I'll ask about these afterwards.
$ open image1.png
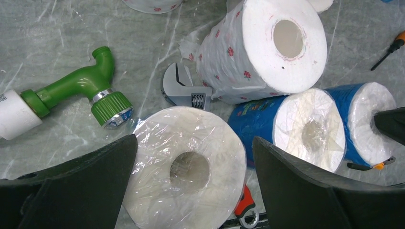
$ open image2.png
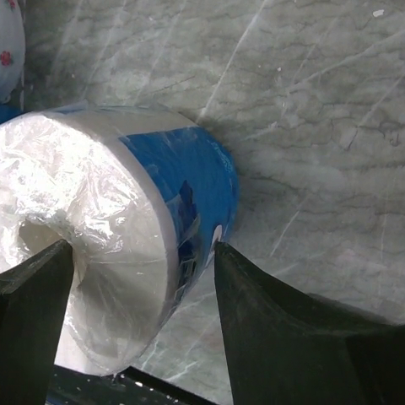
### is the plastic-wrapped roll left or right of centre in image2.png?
Left

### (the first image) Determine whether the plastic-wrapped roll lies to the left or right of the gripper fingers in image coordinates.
Right

